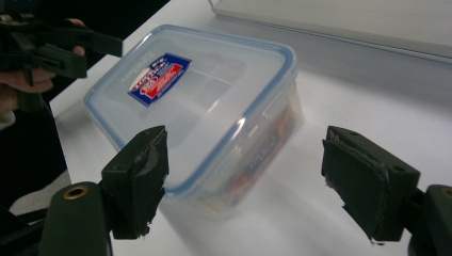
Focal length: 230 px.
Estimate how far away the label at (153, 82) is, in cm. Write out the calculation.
Real size: about 5.2 cm
Opposite edges: (136, 100), (179, 57)
Apparent size = sqrt((179 - 136)^2 + (100 - 57)^2) = 61 px
Distance = focal length * real size / apparent size = 230 * 5.2 / 61 = 19.6 cm
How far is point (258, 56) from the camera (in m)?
0.162
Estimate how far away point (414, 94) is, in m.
0.174
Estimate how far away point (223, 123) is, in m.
0.141
